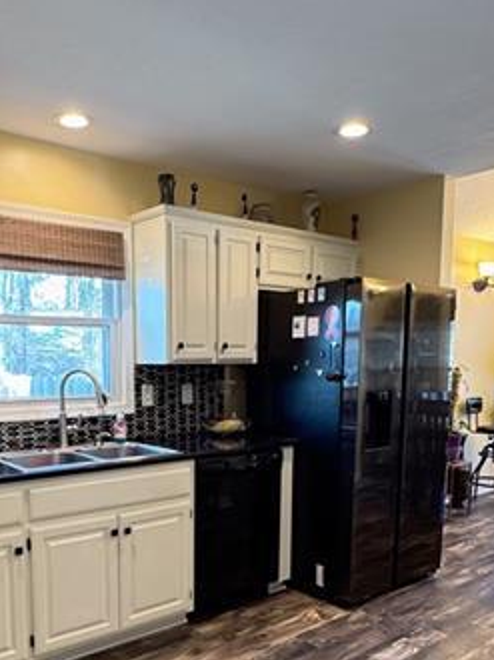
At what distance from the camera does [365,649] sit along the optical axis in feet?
9.38

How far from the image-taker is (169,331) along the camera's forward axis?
3.42 metres

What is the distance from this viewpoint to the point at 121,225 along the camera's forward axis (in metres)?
3.60

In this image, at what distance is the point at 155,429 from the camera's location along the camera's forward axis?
3.68m

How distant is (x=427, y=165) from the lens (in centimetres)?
402

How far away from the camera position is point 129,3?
219 centimetres

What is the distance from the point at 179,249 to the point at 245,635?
204cm

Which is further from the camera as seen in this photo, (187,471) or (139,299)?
(139,299)

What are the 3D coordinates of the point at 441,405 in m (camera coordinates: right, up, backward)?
(1.16, -0.49, -3.93)

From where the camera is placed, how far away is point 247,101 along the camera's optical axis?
3000 mm

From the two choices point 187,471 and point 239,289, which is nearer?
point 187,471

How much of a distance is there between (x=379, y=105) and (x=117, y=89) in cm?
115

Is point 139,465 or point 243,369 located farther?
point 243,369

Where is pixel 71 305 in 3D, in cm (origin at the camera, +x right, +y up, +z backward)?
(-97, 11, -344)

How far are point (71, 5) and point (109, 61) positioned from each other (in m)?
0.38

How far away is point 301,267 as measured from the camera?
4139 millimetres

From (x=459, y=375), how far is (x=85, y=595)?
474 centimetres

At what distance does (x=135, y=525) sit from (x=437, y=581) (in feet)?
6.95

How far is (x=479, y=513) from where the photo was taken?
5.71 m

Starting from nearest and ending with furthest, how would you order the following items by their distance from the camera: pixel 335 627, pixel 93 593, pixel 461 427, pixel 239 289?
1. pixel 93 593
2. pixel 335 627
3. pixel 239 289
4. pixel 461 427

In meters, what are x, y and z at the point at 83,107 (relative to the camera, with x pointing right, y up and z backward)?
(-0.75, 0.95, -2.97)

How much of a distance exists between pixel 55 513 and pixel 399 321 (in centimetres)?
213

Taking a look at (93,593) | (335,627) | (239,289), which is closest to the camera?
(93,593)
